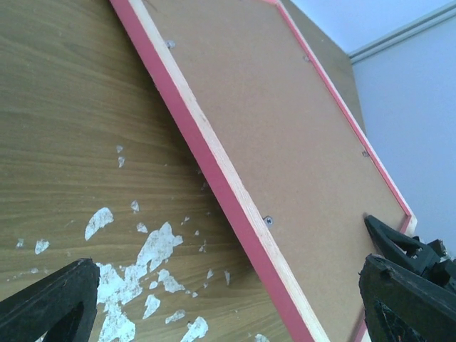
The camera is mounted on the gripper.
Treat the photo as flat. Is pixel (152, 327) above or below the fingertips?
below

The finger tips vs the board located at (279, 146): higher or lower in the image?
lower

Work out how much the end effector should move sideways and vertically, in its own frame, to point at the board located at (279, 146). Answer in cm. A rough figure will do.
5 centimetres right; 3 centimetres down

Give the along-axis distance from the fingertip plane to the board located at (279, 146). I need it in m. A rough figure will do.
about 0.20 metres

